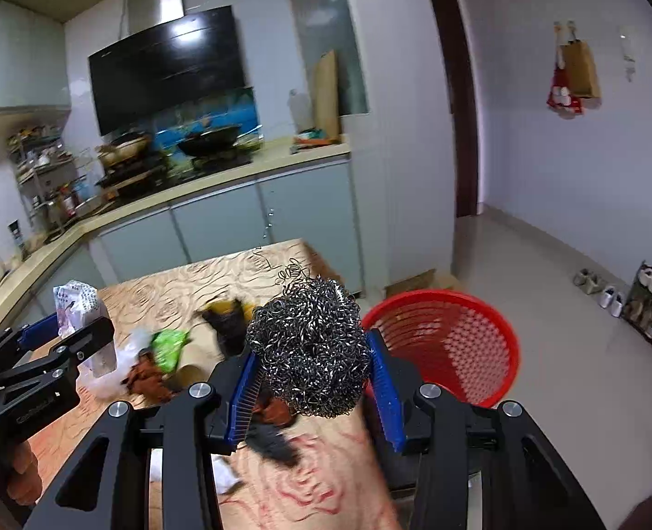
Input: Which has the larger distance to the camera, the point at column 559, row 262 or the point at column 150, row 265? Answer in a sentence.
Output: My answer is the point at column 559, row 262.
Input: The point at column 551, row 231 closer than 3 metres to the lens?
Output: yes
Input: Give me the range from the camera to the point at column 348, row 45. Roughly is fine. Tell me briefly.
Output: About 0.8 metres from the camera.
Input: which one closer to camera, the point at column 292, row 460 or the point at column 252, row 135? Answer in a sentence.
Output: It's the point at column 292, row 460.
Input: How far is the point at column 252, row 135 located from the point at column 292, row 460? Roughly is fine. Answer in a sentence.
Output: That's roughly 1.6 metres.
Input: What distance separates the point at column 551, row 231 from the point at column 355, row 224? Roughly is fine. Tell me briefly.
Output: Approximately 1.5 metres.
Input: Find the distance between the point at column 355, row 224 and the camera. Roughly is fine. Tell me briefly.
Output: Somewhere near 1.2 metres.
